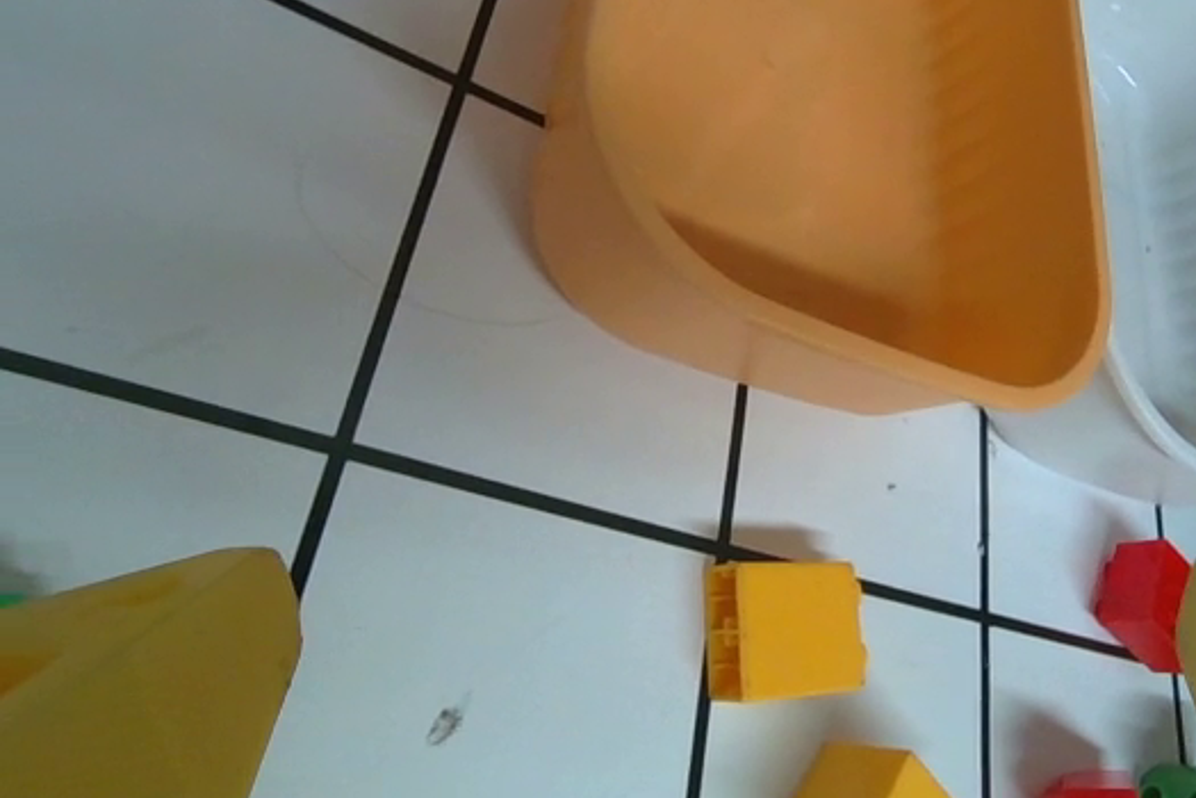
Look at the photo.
If I'm facing the camera, should I look to my right or left of the yellow lego located at (x=782, y=621) to find the red sloped lego located at (x=1142, y=582)?
Answer: left
If the arm swaps the places of the red sloped lego located at (x=1142, y=582) and the yellow lego located at (x=782, y=621), which way does the yellow lego located at (x=782, y=621) travel in the image, left or right?
Answer: right
